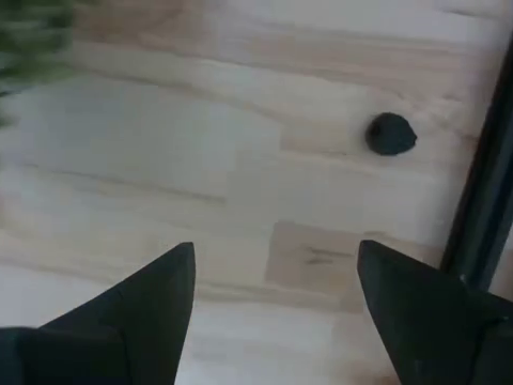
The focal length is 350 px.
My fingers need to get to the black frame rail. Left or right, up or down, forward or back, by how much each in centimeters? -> 12.8 cm right, then 0.9 cm up, then 8.0 cm forward.
